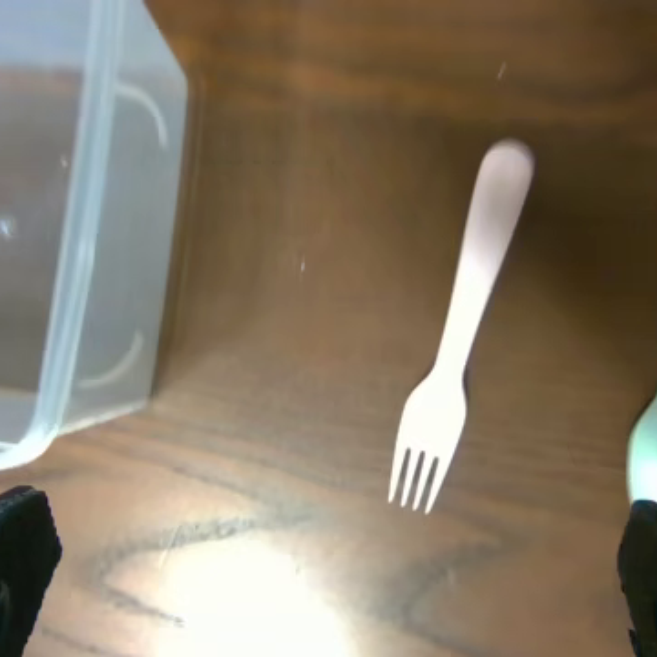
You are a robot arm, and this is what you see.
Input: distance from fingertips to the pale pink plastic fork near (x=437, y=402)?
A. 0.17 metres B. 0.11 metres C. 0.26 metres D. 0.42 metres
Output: A. 0.17 metres
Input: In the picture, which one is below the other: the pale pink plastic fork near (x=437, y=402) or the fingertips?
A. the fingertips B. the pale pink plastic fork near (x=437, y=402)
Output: A. the fingertips
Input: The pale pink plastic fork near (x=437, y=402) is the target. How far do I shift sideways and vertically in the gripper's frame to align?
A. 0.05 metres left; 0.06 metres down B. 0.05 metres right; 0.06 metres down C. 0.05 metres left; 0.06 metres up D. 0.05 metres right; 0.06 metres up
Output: B. 0.05 metres right; 0.06 metres down
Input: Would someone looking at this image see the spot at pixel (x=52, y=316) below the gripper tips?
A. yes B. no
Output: B. no
